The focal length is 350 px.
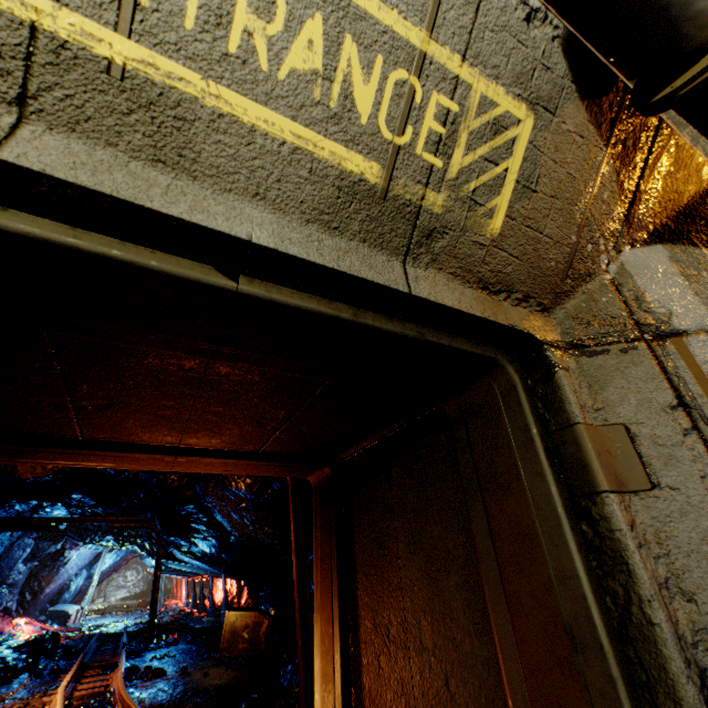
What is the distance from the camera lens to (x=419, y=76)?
912mm

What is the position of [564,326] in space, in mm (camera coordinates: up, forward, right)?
(96, 1255, 747)

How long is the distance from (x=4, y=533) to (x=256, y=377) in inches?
686

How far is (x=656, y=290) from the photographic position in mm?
1269

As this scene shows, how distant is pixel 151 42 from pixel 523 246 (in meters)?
1.10

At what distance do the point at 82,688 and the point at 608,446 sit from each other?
34.1ft

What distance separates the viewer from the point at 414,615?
1478 millimetres

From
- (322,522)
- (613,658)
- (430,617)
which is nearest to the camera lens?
(613,658)

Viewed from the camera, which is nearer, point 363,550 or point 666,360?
point 666,360

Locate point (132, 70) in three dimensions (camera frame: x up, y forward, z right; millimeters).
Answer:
(552, 689, -432)

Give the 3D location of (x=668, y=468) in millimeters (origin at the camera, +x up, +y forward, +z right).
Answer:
(-319, 986, 877)

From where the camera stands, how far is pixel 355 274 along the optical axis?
0.88 meters

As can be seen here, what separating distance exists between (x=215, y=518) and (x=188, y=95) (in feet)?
39.3

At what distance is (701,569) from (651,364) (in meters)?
0.57

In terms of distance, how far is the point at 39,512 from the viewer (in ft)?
38.8

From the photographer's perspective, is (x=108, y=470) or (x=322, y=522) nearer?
(x=322, y=522)

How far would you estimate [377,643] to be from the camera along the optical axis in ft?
5.41

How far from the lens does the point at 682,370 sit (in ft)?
3.66

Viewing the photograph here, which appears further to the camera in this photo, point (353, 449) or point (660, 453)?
point (353, 449)

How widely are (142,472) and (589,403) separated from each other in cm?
1102

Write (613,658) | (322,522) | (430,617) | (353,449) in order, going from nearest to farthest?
(613,658) < (430,617) < (353,449) < (322,522)

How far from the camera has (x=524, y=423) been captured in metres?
1.14

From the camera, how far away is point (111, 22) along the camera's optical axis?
26.1 inches
